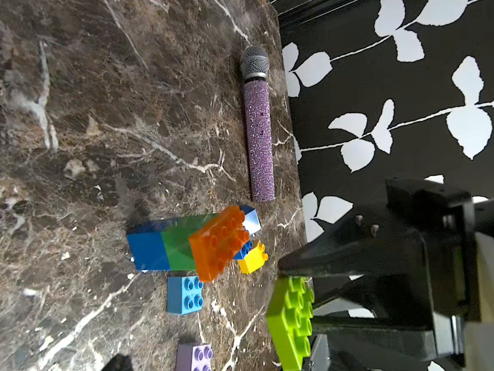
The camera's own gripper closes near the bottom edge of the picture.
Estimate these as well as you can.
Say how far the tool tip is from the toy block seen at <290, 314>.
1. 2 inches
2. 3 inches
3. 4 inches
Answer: 2
